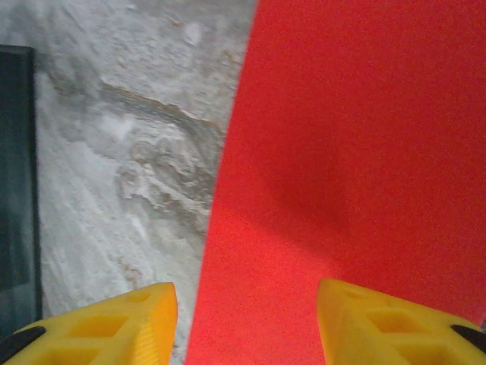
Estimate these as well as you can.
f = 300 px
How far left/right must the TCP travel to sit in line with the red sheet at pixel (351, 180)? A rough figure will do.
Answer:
Right by 3 cm.
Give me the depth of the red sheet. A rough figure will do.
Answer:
About 10 cm.
